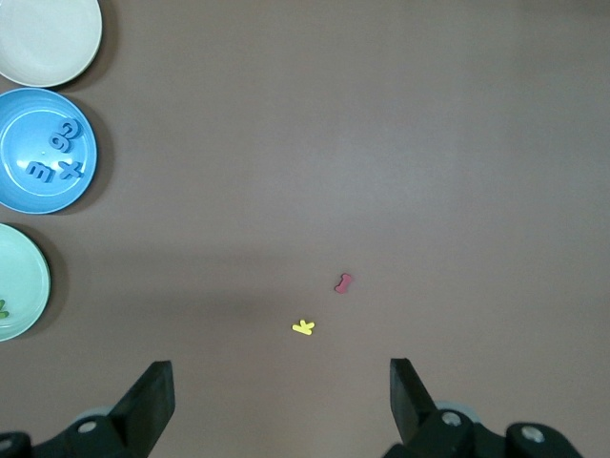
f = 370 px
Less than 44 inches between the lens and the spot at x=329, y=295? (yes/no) yes
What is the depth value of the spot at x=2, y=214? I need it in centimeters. 61.1 centimeters
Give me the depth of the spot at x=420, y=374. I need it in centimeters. 63.3 centimeters
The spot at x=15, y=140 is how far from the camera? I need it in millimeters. 598 millimeters
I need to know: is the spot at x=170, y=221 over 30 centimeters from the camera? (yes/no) yes
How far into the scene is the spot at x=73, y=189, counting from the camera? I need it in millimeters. 598 millimeters
